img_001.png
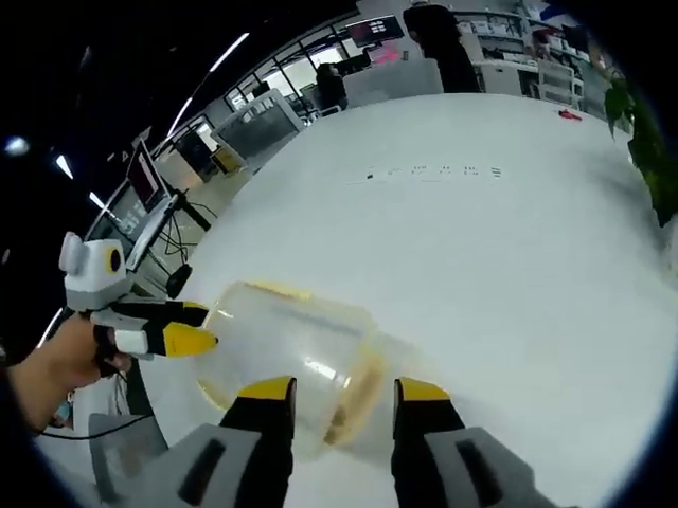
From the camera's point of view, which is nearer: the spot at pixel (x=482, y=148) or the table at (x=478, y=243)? The table at (x=478, y=243).
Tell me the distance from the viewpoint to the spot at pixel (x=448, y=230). Approximately 22.7 cm.
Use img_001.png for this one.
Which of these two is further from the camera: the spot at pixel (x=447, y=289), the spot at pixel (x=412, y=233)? The spot at pixel (x=412, y=233).
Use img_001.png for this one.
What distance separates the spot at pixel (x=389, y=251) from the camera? Approximately 24.7 cm.
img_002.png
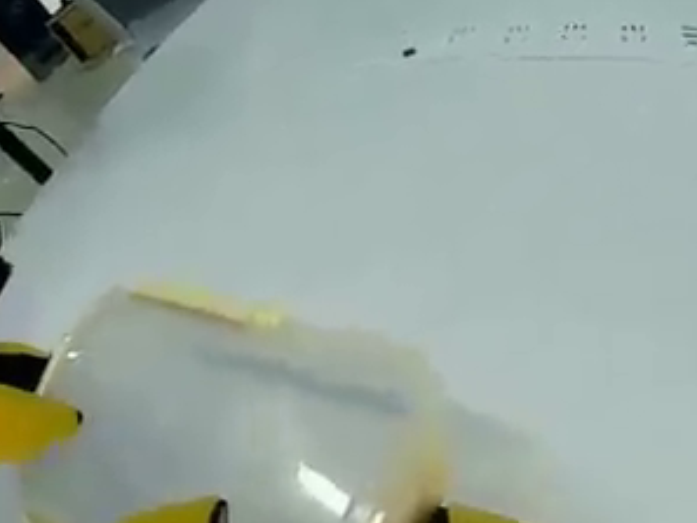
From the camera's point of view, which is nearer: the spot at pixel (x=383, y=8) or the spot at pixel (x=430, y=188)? The spot at pixel (x=430, y=188).
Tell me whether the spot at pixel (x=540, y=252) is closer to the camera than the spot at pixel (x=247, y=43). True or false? True.
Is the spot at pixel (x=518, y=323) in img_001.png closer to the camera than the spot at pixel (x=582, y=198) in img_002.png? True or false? True.
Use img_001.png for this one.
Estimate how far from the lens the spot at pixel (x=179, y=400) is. Approximately 25.4 cm.
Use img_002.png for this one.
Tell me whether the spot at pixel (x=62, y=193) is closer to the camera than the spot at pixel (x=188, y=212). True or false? False.
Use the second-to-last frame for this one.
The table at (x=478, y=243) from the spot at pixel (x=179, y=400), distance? Approximately 48.3 cm.
